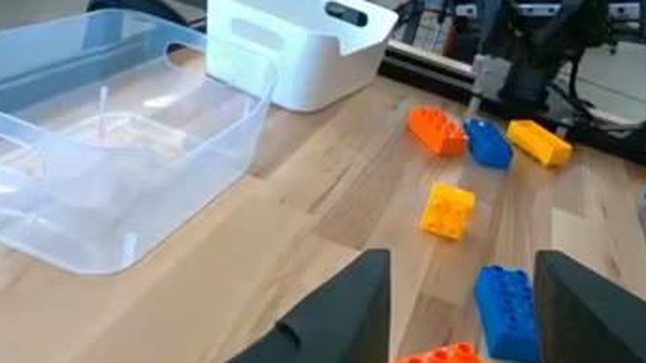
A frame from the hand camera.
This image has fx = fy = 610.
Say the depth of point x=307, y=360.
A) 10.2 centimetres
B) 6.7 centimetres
B
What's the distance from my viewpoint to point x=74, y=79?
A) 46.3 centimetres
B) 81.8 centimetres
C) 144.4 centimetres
A
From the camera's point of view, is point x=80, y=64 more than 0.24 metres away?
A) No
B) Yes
B
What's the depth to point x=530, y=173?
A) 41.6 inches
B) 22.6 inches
B
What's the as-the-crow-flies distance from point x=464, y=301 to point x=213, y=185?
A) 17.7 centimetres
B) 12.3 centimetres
A
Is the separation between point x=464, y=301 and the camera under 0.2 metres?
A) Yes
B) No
B
